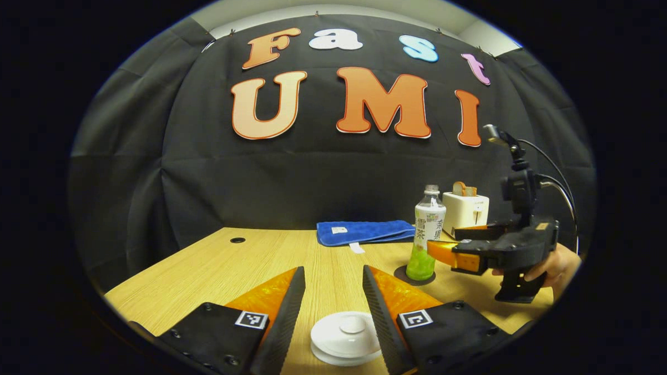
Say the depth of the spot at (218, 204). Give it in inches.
26.0 inches from the camera.
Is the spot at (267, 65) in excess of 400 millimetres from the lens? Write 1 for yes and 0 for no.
1
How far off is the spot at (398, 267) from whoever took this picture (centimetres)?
I'd estimate 38.3 centimetres.
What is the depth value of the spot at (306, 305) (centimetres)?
Somewhere near 25.2 centimetres.
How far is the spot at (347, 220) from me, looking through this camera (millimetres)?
That's 680 millimetres.
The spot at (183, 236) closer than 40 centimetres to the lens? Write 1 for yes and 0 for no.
0
